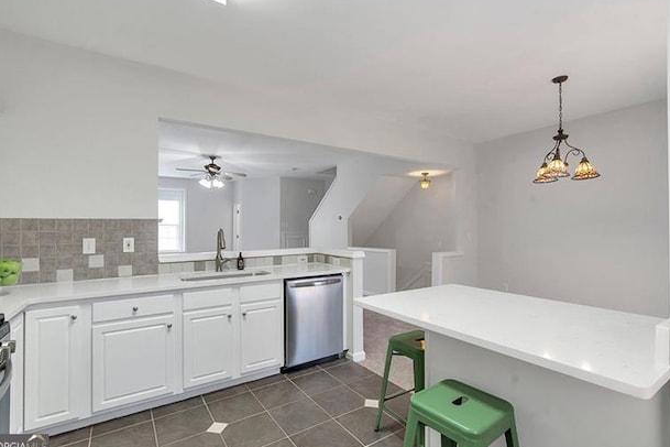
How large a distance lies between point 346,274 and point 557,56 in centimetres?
254

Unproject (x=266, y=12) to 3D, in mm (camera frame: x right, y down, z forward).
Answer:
(-411, -1266, 1907)

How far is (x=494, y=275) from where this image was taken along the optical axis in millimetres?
4987

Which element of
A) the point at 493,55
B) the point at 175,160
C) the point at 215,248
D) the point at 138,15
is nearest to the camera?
the point at 138,15

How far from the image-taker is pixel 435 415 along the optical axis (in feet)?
4.06

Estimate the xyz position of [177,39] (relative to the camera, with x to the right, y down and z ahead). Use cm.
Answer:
(-108, -127, 217)

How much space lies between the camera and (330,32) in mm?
2105

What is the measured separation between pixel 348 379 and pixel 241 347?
0.96m

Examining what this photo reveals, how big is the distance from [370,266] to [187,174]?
4.63m

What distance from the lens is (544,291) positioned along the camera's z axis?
4.44m

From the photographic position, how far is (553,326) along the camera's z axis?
1.35 meters

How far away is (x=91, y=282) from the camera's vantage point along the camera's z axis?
231cm

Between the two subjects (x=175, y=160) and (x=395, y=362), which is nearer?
(x=395, y=362)

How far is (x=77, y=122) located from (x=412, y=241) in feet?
19.1

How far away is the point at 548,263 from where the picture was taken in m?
4.39

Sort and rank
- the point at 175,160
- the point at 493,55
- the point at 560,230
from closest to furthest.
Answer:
the point at 493,55 < the point at 560,230 < the point at 175,160

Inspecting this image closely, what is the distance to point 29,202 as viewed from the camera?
2175 millimetres

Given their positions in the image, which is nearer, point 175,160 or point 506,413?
point 506,413

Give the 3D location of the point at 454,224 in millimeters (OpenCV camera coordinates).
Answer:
(1906, 8, 5092)

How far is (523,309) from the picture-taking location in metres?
1.61

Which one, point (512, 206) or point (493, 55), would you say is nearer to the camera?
point (493, 55)

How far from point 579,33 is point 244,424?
11.4 feet

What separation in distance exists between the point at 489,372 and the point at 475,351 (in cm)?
10
